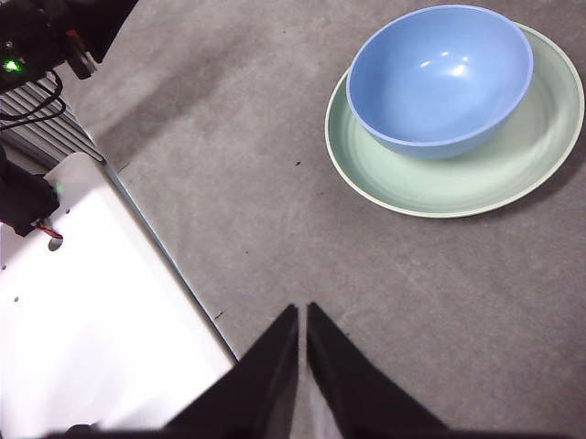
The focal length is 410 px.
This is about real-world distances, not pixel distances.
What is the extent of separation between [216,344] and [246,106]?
253mm

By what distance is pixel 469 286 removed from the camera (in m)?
0.303

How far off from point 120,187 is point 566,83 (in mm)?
442

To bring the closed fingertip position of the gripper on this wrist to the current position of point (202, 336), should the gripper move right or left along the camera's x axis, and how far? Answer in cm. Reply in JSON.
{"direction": "left", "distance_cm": 8.5}

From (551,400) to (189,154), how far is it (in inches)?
15.23

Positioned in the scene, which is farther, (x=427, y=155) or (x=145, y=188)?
(x=145, y=188)

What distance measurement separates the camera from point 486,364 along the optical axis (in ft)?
0.918

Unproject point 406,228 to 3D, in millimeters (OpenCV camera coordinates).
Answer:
(87, 8, 338)

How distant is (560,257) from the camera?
0.291m

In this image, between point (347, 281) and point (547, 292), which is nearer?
point (547, 292)

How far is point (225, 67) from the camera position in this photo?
491 mm

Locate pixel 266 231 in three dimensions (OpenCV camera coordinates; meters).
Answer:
(-0.031, 0.013, 0.380)

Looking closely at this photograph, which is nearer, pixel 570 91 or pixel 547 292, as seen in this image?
pixel 547 292

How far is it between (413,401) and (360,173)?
0.303 m

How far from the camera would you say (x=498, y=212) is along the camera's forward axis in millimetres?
318

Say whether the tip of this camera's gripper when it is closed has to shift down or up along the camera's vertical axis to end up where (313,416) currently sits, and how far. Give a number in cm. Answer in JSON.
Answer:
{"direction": "down", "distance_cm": 11.5}

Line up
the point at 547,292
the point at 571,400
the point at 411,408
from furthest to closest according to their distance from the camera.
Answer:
the point at 547,292, the point at 571,400, the point at 411,408

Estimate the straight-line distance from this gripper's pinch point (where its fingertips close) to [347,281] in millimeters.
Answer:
217

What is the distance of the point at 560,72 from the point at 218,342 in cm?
35.3

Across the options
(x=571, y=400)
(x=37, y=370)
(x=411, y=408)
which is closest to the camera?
(x=411, y=408)

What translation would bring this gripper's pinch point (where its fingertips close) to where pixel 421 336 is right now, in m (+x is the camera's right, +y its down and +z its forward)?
(0.087, 0.056, 0.177)

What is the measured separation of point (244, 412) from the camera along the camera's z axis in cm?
7.0

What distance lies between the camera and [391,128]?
1.192 feet

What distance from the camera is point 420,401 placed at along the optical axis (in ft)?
0.932

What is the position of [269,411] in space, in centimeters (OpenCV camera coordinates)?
(-0.5, 3.4, 7.4)

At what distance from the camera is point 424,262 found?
1.056 feet

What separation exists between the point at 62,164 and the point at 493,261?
49.2 centimetres
